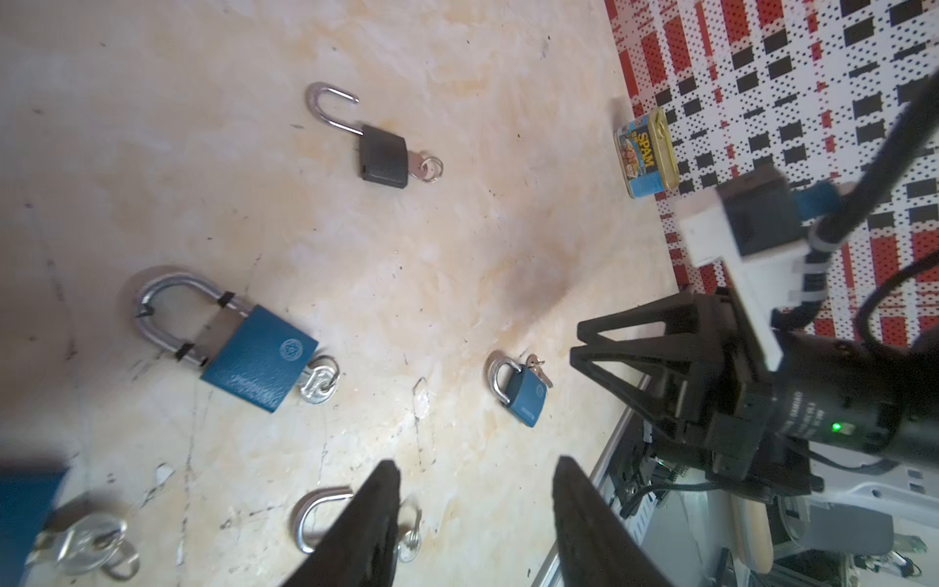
Suppose the blue padlock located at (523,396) leans over sideways onto the steel shackle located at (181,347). Which side of the blue padlock should be propped, right or left, camera's view?
left
Suppose both were swapped for identical balls at the same spots. Which ball would appear tinier, the blue padlock or the steel shackle?
the blue padlock
Suppose the steel shackle leans over sideways onto the blue padlock. Which side of the steel shackle should be propped, left or right, camera's view?
right
With fake shallow focus locked on the nearest part of the scene, which of the steel shackle or the blue padlock would look crisper?
the steel shackle
